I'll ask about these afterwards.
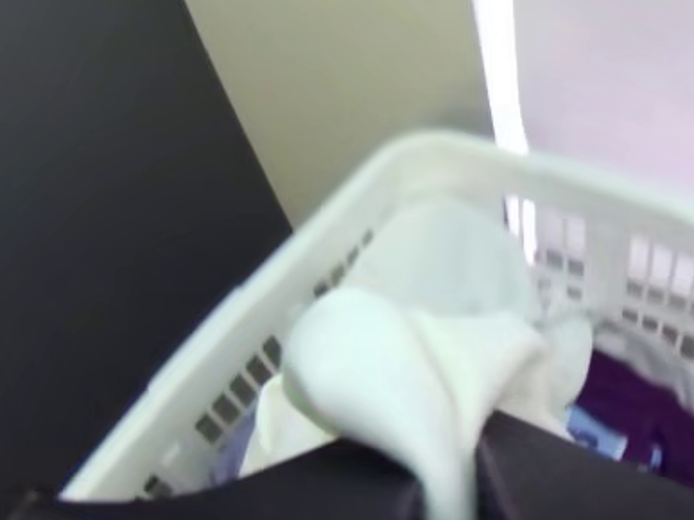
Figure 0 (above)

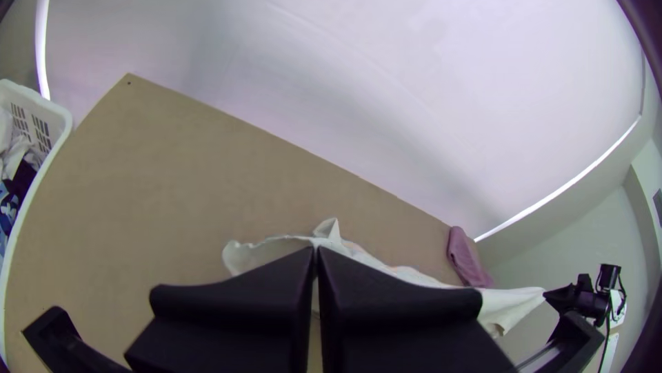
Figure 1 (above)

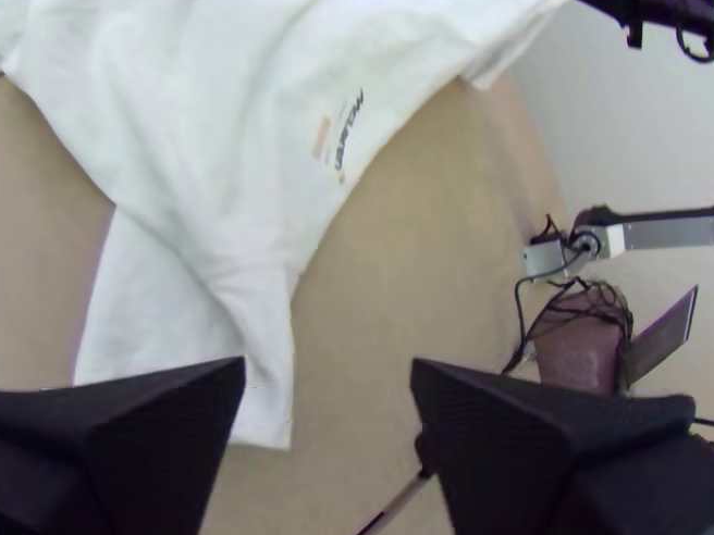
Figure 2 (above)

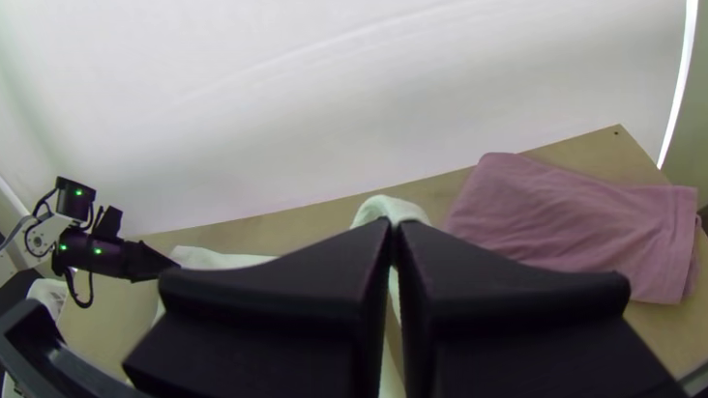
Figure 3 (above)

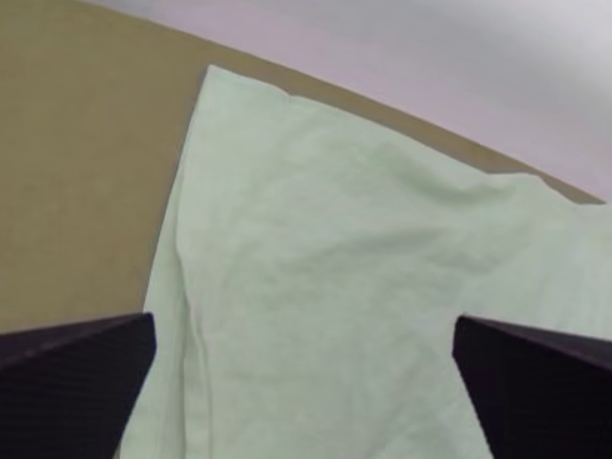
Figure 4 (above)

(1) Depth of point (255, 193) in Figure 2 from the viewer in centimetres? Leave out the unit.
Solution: 24.4
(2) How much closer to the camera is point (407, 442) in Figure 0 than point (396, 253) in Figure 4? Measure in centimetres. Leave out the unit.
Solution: 37.9
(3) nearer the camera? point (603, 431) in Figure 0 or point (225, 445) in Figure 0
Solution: point (603, 431) in Figure 0
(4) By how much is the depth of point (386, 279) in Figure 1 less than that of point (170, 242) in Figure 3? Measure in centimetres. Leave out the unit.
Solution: 51.2
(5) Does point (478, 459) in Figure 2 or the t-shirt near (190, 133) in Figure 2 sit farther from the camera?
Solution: t-shirt near (190, 133) in Figure 2
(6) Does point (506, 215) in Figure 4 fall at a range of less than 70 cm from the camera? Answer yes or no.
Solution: yes
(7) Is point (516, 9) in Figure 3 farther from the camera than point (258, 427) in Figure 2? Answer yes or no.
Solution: yes
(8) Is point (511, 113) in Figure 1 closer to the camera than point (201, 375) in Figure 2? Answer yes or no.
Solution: no
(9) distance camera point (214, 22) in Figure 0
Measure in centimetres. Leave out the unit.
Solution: 91.6
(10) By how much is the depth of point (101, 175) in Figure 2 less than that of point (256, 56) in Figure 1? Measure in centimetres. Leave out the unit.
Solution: 18.2
